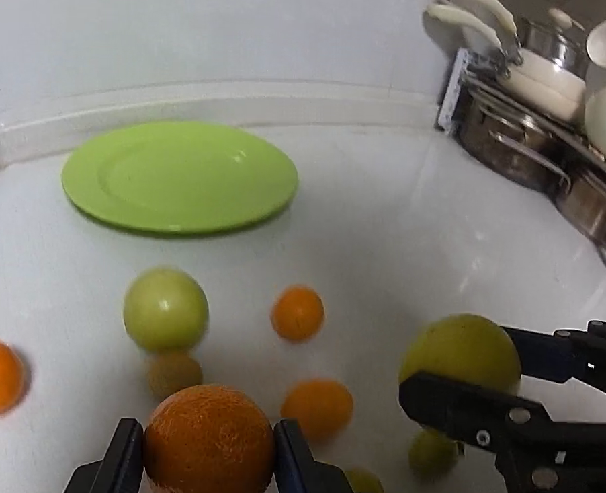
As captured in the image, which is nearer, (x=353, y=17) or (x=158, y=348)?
(x=158, y=348)

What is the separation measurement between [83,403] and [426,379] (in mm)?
171

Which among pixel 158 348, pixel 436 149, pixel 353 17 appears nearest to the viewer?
pixel 158 348

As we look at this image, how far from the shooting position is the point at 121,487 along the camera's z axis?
2.79 inches

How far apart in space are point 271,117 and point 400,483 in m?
0.469

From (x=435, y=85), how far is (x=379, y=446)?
0.669m

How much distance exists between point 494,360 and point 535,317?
26.0 cm

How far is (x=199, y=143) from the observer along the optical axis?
438mm

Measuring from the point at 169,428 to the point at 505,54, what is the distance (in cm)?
73.7

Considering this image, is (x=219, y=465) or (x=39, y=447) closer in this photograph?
(x=219, y=465)

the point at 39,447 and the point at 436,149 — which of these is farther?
the point at 436,149

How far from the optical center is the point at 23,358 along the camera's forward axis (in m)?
0.194

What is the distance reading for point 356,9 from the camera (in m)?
0.522

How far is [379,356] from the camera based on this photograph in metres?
0.261

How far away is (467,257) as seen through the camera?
0.394m

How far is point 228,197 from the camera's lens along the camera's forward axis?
1.194 feet

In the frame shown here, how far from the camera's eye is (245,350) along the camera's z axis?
240 mm

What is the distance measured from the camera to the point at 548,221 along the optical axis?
21.72 inches

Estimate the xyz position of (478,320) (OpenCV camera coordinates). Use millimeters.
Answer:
(68, 25, 147)

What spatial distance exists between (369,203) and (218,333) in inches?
9.42

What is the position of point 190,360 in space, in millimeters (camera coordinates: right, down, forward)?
(-57, 58, 200)

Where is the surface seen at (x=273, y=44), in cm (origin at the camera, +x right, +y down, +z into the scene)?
(-2.5, -26.4, 49.3)

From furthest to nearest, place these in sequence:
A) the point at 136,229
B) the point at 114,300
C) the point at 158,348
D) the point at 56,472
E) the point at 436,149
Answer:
the point at 436,149 > the point at 136,229 > the point at 114,300 > the point at 158,348 > the point at 56,472
